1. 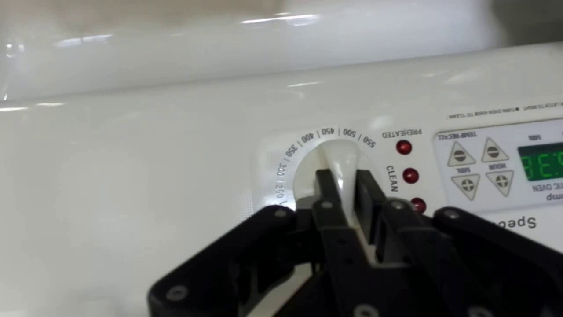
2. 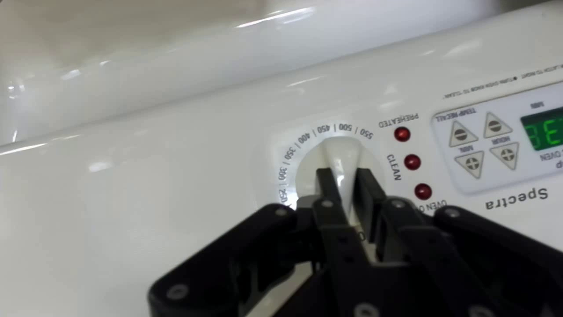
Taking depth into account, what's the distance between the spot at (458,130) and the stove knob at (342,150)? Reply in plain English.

My estimate is 73 mm.

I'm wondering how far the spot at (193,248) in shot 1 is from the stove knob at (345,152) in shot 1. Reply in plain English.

~102 mm

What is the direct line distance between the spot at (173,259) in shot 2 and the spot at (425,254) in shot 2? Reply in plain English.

Just about 147 mm.

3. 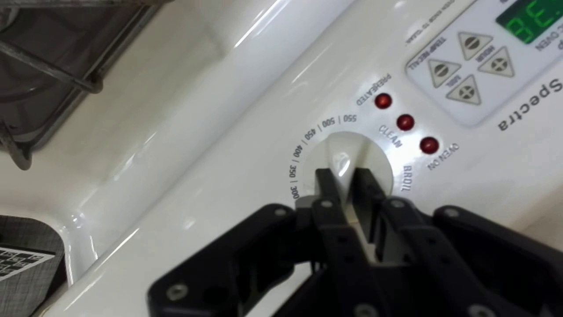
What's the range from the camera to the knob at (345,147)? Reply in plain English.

It's about 186 mm away.

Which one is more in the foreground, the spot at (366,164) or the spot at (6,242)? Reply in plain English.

The spot at (366,164) is closer to the camera.

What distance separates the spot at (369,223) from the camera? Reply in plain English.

It's 146 mm away.

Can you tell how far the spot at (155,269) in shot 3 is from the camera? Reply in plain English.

237 mm, roughly.

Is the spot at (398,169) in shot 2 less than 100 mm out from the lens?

no

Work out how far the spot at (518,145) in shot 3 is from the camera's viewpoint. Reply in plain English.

I'd say 163 mm.

